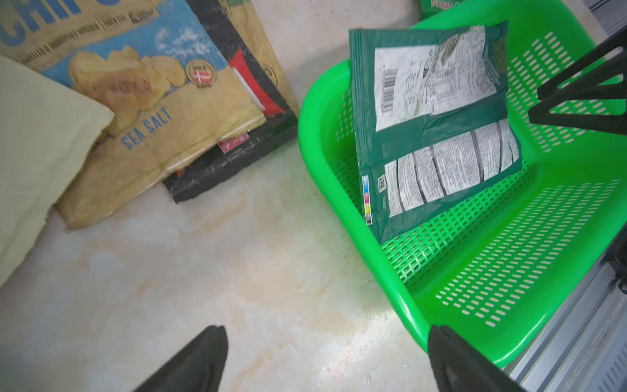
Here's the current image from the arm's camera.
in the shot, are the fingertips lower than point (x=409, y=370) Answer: no
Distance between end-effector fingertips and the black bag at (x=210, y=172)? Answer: 19.6 centimetres
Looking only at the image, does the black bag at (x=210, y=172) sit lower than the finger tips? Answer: no
